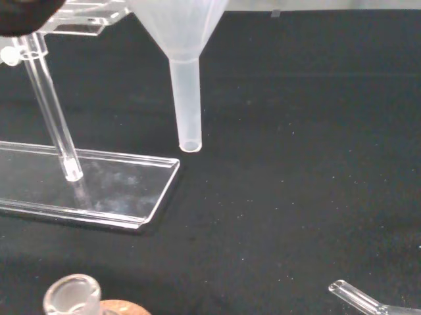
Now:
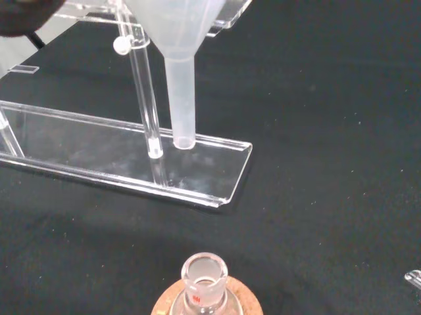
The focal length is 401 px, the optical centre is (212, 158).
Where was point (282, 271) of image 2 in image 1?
[199, 292]
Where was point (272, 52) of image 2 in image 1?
[211, 71]
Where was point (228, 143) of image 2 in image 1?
[155, 160]
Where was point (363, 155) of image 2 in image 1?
[294, 164]
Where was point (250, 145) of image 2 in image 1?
[177, 161]
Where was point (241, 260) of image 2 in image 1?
[155, 284]
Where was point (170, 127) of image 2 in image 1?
[92, 148]
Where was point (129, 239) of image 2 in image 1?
[31, 270]
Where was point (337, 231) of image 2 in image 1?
[262, 244]
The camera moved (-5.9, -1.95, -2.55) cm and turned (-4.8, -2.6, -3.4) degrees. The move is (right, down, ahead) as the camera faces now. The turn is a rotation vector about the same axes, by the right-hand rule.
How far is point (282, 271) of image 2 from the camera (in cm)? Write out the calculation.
Match in image 1: (199, 292)
Lens distortion: small
With the camera's turn undone = (199, 292) rotated by (4.8, 2.6, 3.4) degrees = (211, 255)
Shift in x = 211 - 282 = -71 px
Pixels from centre = 211 - 212 = -1 px
Depth = (focal length × move right - pixels from centre × move ahead) / shift = (401 × (-5.9) - (-1) × (-2.55)) / (-71) = (-2365.9 - 2.55) / (-71) = -2368.45 / (-71) = 33.4 cm
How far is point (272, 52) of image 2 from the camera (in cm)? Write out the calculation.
Match in image 1: (211, 71)
Lens distortion: small
With the camera's turn undone = (211, 71) rotated by (4.8, 2.6, 3.4) degrees = (236, 36)
Shift in x = 236 - 272 = -36 px
Pixels from centre = 236 - 212 = 24 px
Depth = (focal length × move right - pixels from centre × move ahead) / shift = (401 × (-5.9) - 24 × (-2.55)) / (-36) = (-2365.9 - (-61.2)) / (-36) = -2304.7 / (-36) = 64.0 cm
